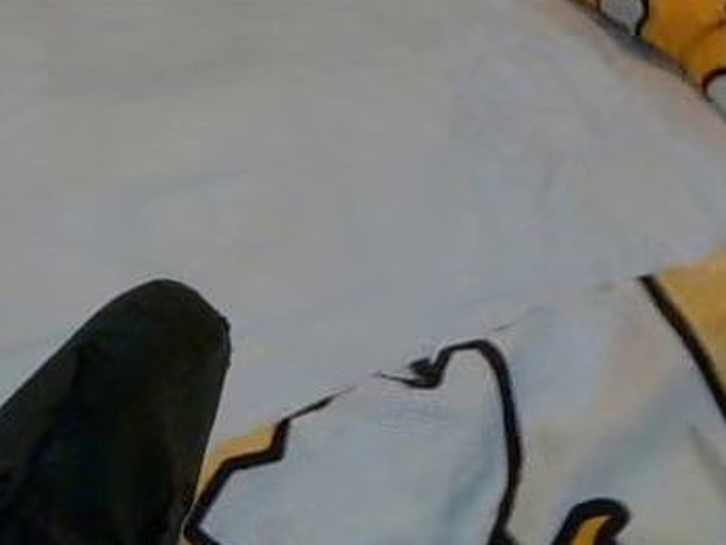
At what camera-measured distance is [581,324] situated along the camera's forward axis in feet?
1.016

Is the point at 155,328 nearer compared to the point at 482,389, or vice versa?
the point at 155,328

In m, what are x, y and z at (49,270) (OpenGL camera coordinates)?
(-0.148, 0.001, -0.419)

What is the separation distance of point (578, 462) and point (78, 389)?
0.224 m

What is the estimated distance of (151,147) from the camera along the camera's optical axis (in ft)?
1.610

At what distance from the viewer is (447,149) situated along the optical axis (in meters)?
0.461

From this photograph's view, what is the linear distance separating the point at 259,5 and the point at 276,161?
0.212m

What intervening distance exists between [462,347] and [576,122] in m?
0.211

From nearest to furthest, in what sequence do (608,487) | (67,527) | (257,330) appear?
(67,527) < (608,487) < (257,330)

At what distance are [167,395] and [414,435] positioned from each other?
0.703ft

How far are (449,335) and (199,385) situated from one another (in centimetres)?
26.4

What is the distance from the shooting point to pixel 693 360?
0.937 ft

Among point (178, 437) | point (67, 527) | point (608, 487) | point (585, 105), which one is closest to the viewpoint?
point (67, 527)

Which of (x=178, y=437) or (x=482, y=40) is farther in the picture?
(x=482, y=40)

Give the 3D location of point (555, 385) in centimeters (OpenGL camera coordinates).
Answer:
(6.8, -4.0, -29.3)

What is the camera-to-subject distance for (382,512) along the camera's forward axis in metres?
0.277

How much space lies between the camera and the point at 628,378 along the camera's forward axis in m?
0.288

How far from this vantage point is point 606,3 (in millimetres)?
534

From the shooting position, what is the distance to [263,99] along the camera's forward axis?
0.520 metres

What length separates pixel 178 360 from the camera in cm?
9.1

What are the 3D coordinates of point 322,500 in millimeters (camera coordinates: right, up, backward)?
(-13, -75, -284)

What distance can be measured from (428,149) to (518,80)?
9.2 centimetres

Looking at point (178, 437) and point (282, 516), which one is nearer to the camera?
point (178, 437)
